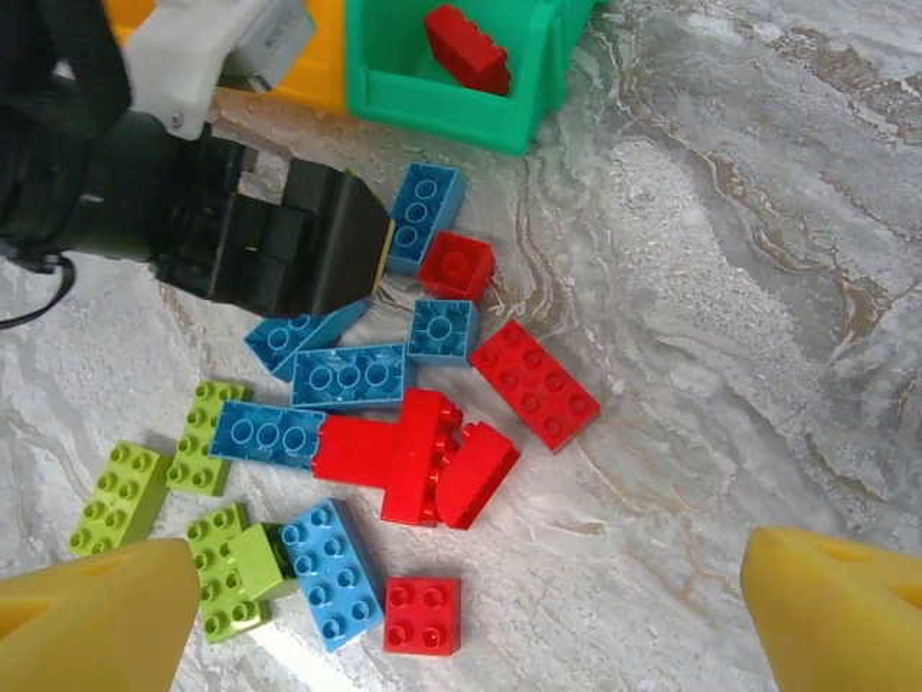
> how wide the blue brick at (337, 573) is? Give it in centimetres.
3.5 cm
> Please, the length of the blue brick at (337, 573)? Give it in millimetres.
62 mm
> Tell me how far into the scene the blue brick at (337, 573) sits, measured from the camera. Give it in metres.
0.264 m
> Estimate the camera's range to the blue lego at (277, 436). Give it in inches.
11.7 in
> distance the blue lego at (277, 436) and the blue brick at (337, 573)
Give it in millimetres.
78 mm
